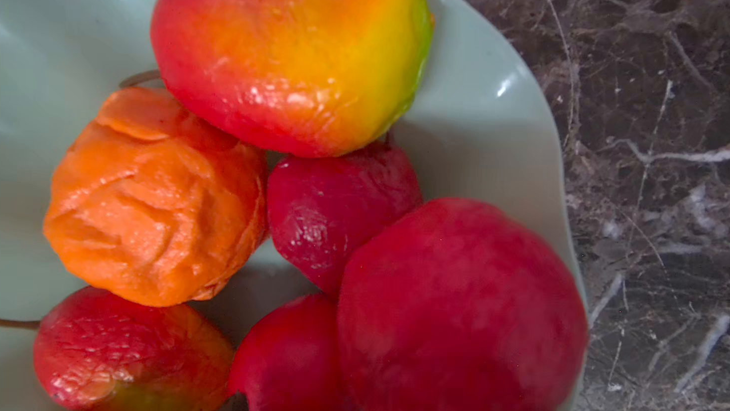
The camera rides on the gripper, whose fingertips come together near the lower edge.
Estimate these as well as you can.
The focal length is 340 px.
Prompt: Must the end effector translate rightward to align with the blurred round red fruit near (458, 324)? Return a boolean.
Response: True

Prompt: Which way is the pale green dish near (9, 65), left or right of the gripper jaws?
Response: left

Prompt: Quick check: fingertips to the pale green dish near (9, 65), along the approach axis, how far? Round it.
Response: 0.06 metres in the pointing direction.

